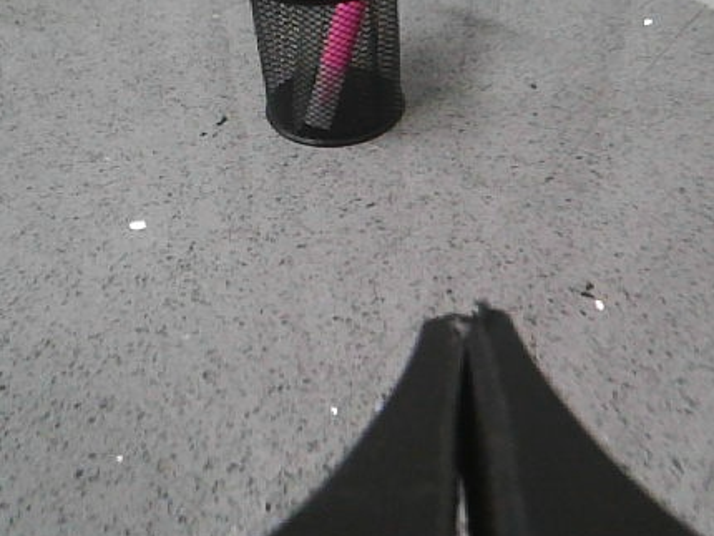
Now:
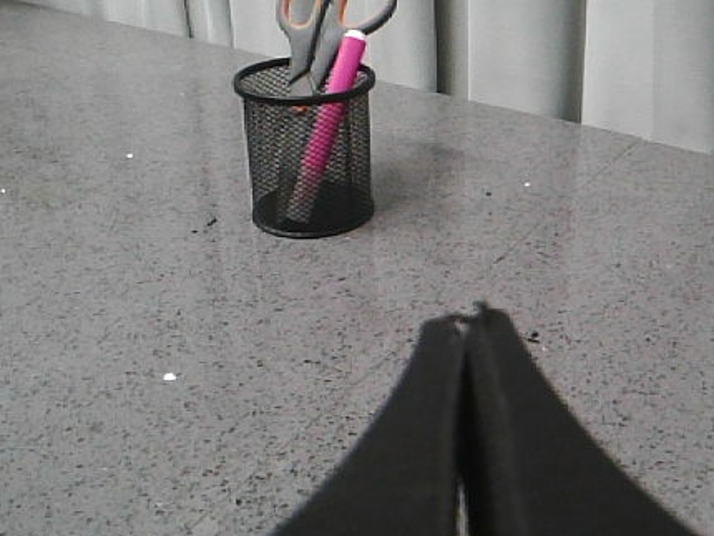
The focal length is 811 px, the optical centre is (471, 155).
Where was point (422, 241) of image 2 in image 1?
[459, 151]
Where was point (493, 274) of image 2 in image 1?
[541, 201]
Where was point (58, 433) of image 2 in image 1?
[66, 411]
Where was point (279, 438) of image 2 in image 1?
[309, 423]
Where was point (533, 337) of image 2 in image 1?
[588, 290]
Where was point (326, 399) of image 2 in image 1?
[359, 370]
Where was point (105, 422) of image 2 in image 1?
[117, 396]
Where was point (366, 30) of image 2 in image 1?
out of view
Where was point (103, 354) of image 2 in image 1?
[110, 303]
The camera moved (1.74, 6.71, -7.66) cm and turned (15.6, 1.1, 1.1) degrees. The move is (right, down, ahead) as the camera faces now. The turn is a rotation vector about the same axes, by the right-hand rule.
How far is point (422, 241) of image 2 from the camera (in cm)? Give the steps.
Same point in image 1: (459, 151)
Lens distortion: small
Corrected for the turn = (459, 151) rotated by (-15.6, -1.1, -1.1) degrees = (445, 378)
Disparity in y = 378 - 241 = 137 px
Pixels from centre = 378 - 155 = 223 px
Depth = (focal length * move down - pixels from centre * move ahead) / disparity = (811 * 6.71 - 223 * (-7.66)) / 137 = (5441.81 - (-1708.18)) / 137 = 7149.99 / 137 = 52.2 cm
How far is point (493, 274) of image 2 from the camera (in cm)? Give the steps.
Same point in image 1: (541, 201)
Lens distortion: small
Corrected for the turn = (541, 201) rotated by (-15.6, -1.1, -1.1) degrees = (532, 430)
Disparity in y = 430 - 274 = 156 px
Pixels from centre = 430 - 155 = 275 px
Depth = (focal length * move down - pixels from centre * move ahead) / disparity = (811 * 6.71 - 275 * (-7.66)) / 156 = (5441.81 - (-2106.5)) / 156 = 7548.31 / 156 = 48.4 cm
